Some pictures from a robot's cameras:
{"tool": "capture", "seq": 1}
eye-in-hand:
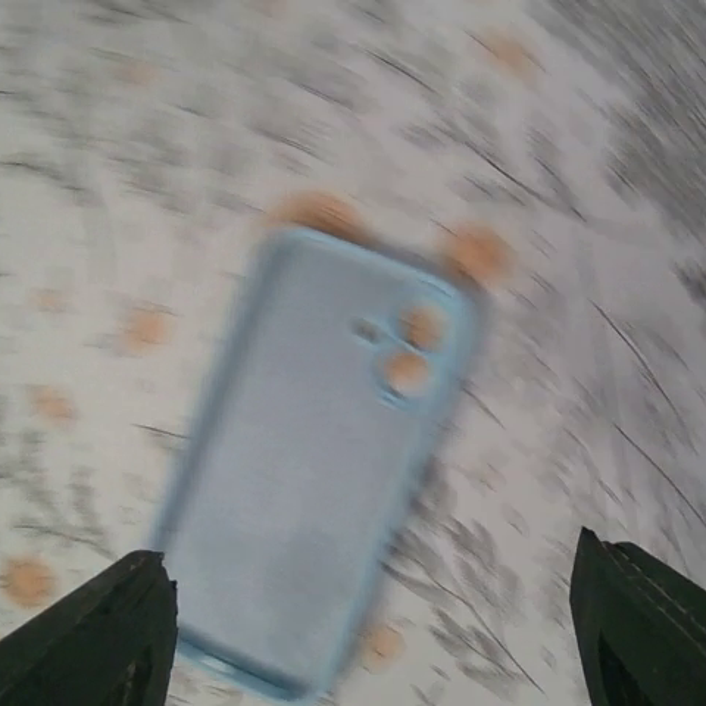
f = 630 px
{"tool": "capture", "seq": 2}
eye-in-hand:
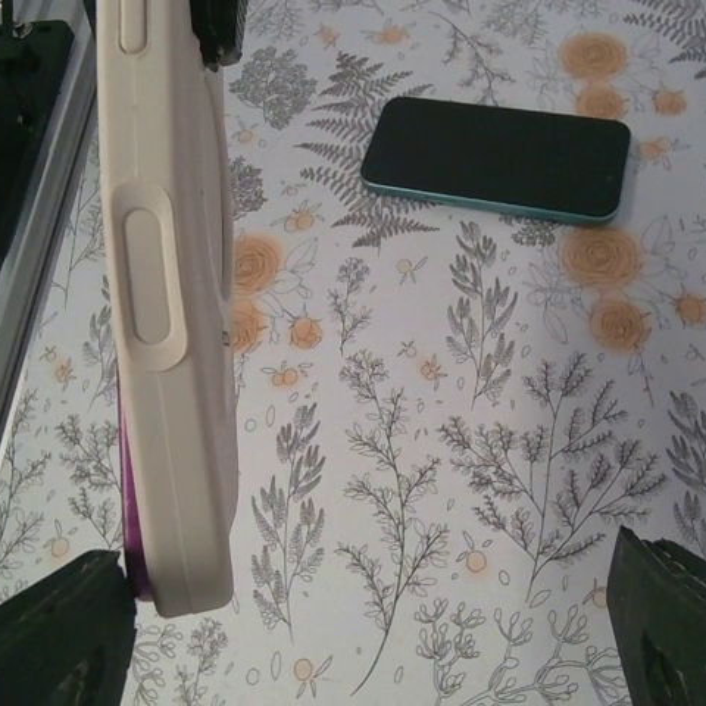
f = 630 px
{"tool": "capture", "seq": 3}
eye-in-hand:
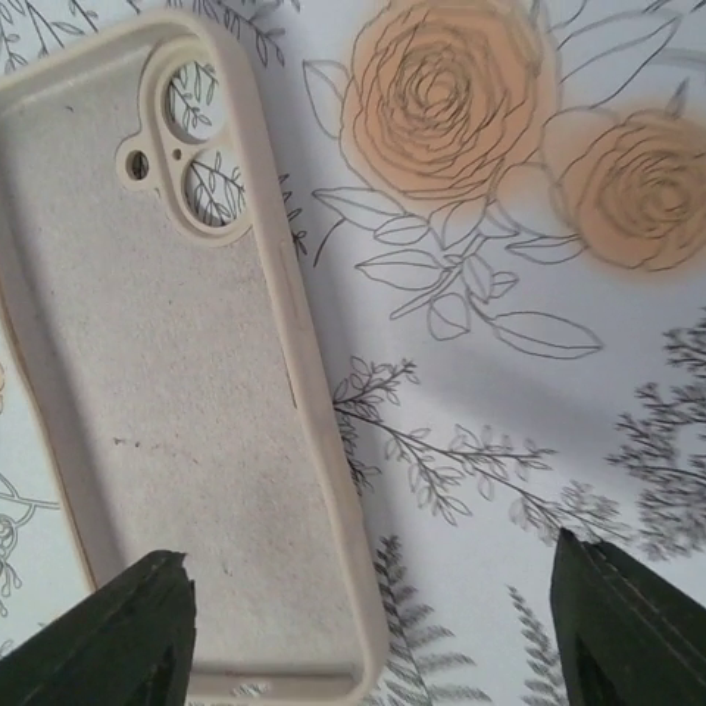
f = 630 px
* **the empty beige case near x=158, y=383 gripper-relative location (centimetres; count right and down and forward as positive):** [-5.5, -0.1, +6.2]
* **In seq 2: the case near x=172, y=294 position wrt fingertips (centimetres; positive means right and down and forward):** [-3.1, -4.1, +1.4]
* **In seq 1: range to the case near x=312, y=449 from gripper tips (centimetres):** 12.5
